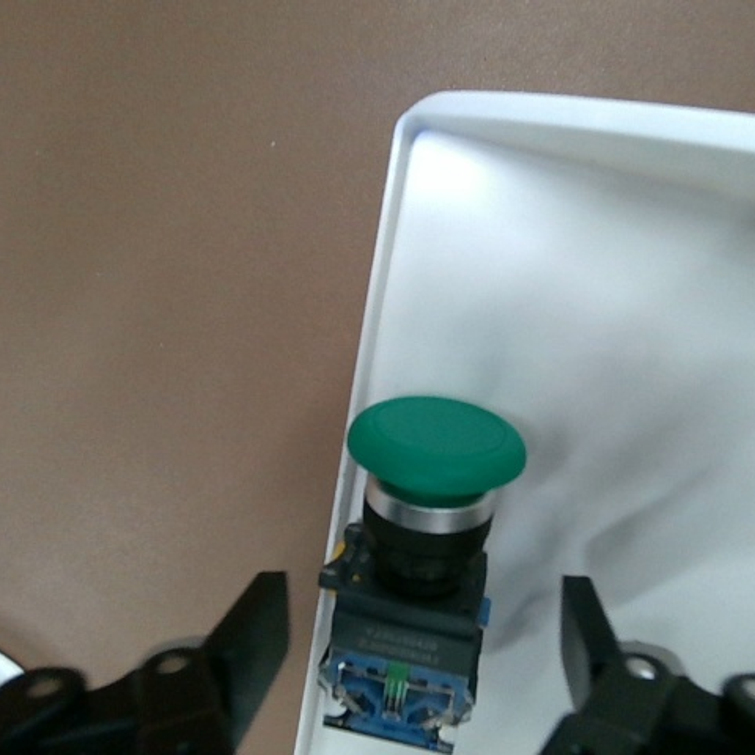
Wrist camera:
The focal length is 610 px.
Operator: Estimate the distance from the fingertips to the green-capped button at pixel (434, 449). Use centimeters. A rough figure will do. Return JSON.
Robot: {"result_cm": 6}
